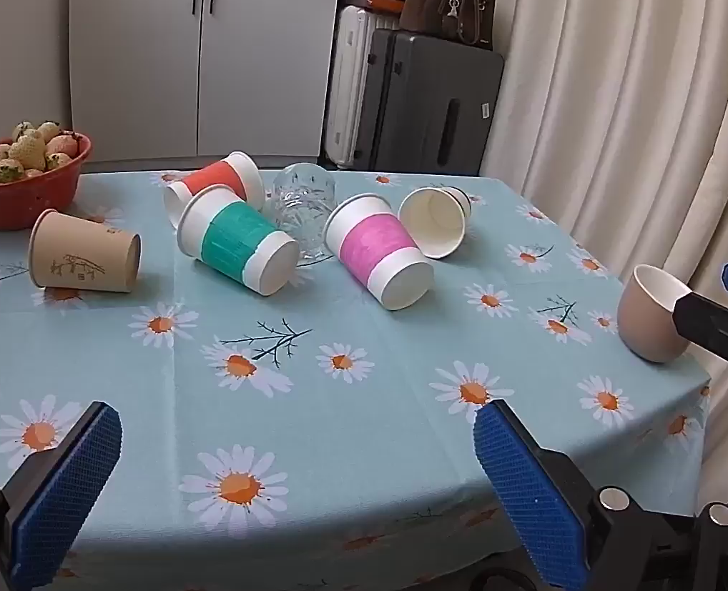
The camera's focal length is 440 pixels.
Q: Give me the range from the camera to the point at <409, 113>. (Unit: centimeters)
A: Approximately 126.6 centimeters.
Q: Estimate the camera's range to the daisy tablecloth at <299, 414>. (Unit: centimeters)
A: 28.2 centimeters or so.
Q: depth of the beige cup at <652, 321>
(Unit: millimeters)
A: It's 367 millimeters away.
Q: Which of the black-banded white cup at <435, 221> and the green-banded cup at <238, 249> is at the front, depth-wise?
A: The green-banded cup, it seems.
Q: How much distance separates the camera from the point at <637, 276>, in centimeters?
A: That's 39.1 centimeters.
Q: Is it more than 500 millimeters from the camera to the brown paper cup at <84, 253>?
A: no
